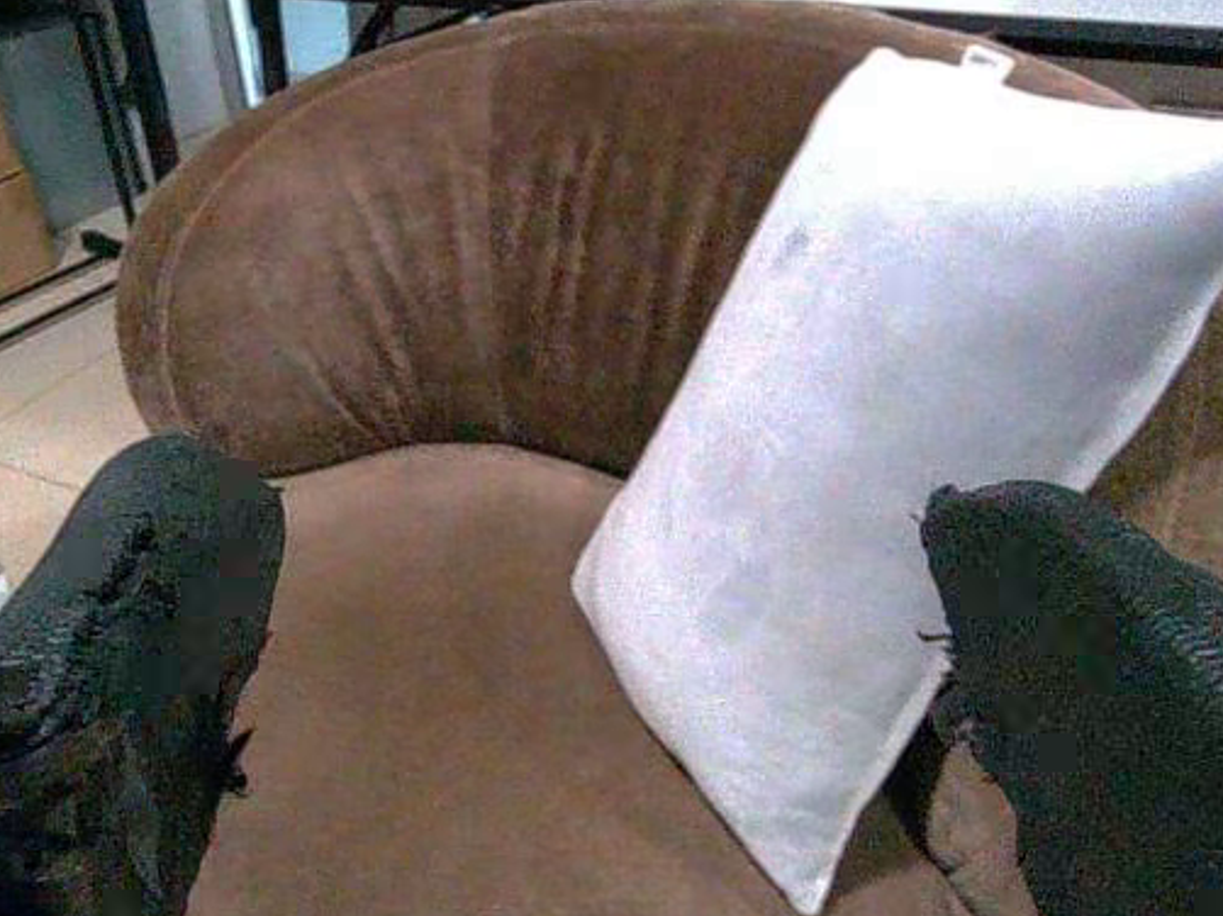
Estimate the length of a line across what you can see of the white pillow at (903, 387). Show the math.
Actual span ≈ 39.1 cm
Opposite edges: (662, 740), (1096, 107)
Apparent span = √((1096 - 662)² + (740 - 107)²) = 767 px
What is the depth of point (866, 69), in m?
0.588
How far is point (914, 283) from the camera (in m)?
0.460
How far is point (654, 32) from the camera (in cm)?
79.6
